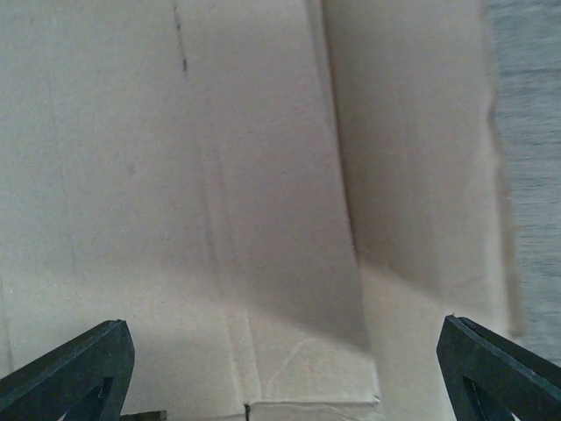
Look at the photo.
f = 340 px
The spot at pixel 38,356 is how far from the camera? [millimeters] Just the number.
133

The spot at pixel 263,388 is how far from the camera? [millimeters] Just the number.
118

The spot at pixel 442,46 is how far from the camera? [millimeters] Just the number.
121

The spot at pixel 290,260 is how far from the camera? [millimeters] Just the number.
115

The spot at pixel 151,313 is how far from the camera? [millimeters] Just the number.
129

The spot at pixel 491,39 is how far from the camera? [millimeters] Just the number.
156

